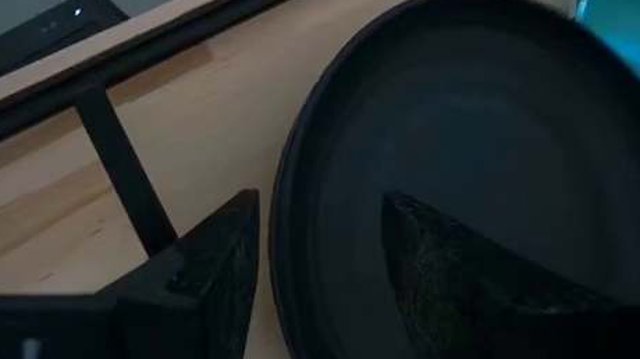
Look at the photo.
Measured from the fingertips in the gripper frame, the black plate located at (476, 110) lies 2.8 inches to the right, 0.0 inches up and 3.5 inches forward.
